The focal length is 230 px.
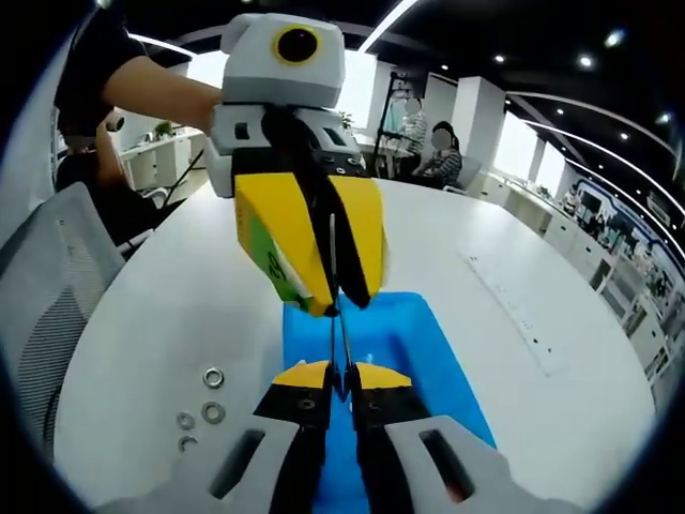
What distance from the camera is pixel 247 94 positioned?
9.6 centimetres

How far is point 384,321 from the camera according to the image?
205 mm

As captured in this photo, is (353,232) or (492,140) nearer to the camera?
(353,232)

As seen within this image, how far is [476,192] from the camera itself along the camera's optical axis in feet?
9.99

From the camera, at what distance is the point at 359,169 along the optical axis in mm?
90

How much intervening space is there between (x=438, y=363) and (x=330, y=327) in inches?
3.82

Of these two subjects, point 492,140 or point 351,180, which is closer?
point 351,180

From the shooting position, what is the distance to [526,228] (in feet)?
2.25

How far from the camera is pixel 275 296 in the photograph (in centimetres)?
23.9

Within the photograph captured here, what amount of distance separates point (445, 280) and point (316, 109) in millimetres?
284

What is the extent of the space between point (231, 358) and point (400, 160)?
2337 mm

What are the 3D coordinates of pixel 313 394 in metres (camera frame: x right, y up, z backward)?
(-0.011, -0.050, -0.074)

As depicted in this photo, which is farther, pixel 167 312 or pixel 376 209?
pixel 167 312

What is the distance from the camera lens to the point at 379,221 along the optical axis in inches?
3.00

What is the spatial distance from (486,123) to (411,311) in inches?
175.03

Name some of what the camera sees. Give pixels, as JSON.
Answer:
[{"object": "tweezers", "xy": [333, 341]}]

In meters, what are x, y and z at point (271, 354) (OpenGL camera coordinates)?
(-0.063, -0.082, -0.179)

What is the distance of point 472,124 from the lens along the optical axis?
2908 mm
